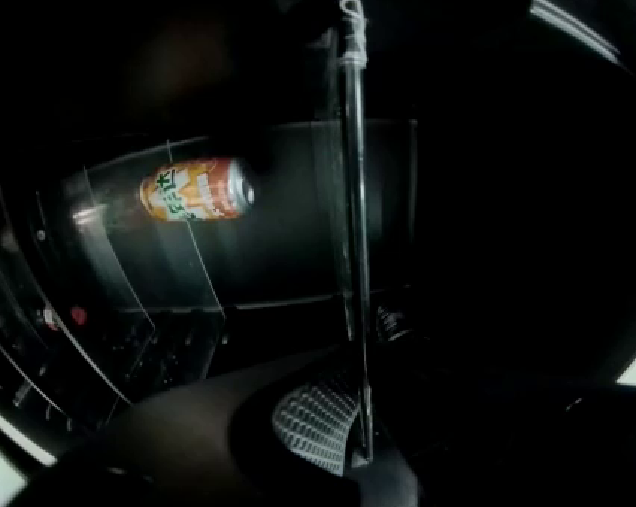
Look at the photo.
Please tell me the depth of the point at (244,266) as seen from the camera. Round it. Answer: 33 centimetres
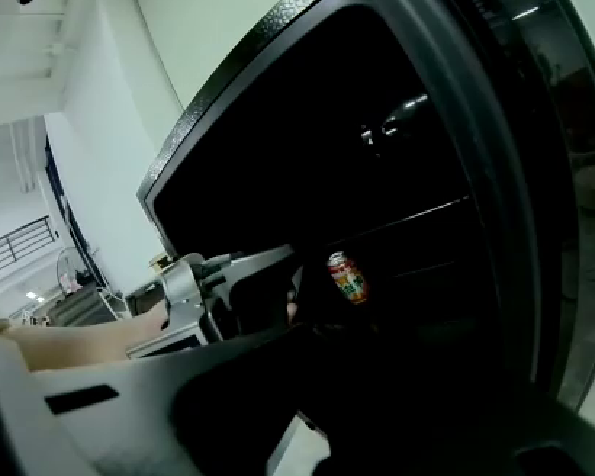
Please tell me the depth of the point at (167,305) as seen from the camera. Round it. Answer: 16 centimetres
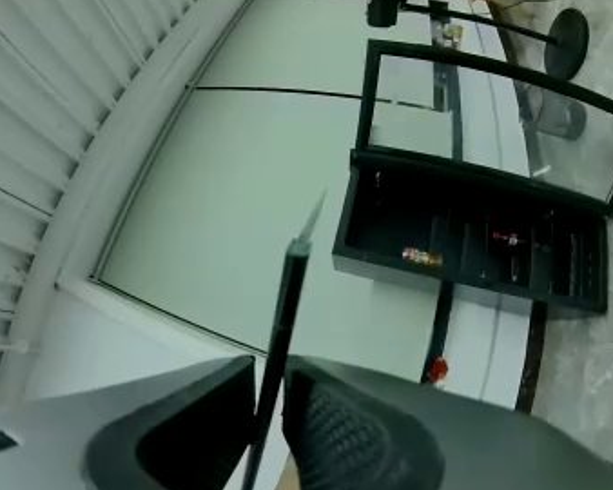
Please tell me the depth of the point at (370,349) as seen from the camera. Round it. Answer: 125 centimetres
